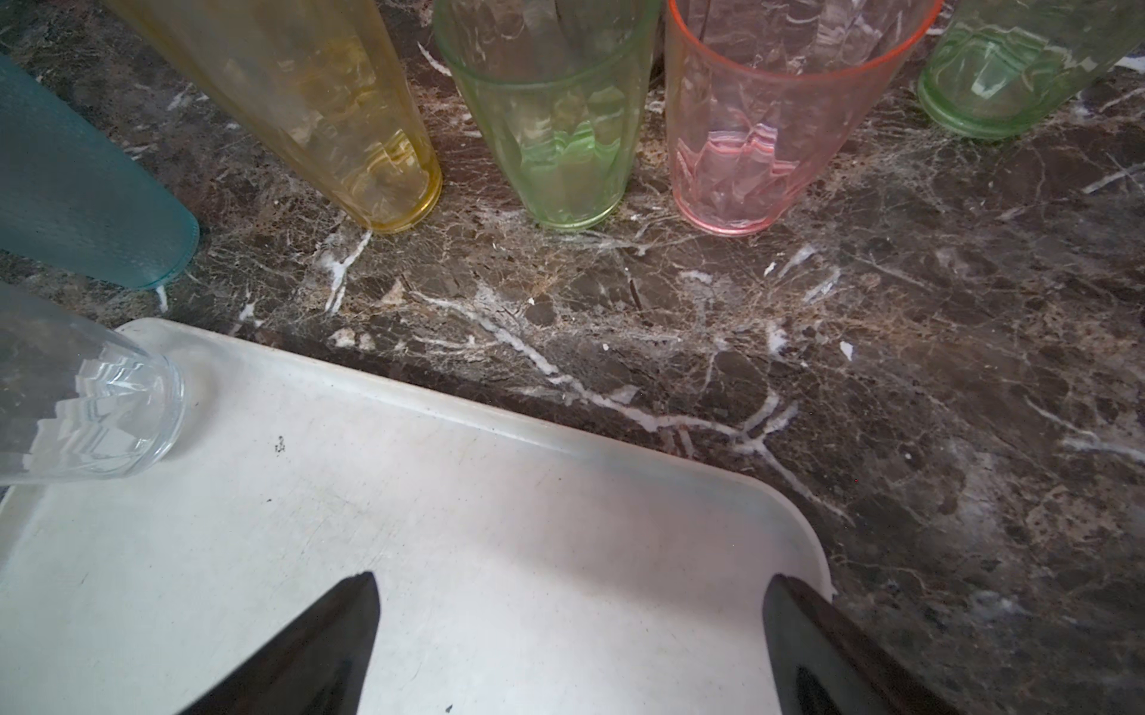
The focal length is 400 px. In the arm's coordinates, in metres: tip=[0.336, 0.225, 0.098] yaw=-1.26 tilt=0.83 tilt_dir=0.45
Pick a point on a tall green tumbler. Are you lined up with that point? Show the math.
Tall green tumbler: pixel (1020, 55)
Where the gripper would land, going straight down: (592, 568)
Offset right in the image ≈ 0.192 m
Offset up in the image ≈ 0.193 m
Image right, in the arm's axes = (cos(yaw), sin(yaw)) = (cos(-1.26), sin(-1.26)) = (0.306, -0.952)
Image up, in the arm's axes = (-sin(yaw), cos(yaw)) = (0.952, 0.306)
Move = offset right × image right + offset up × image up = 0.192 × (0.306, -0.952) + 0.193 × (0.952, 0.306) = (0.242, -0.124) m
Target = tip + move = (0.336, 0.225) + (0.242, -0.124) = (0.578, 0.101) m
Length of the move = √(0.242² + (-0.124)²) = 0.272 m
Lined up (within 0.02 m)? 0.272 ≥ 0.02, so no
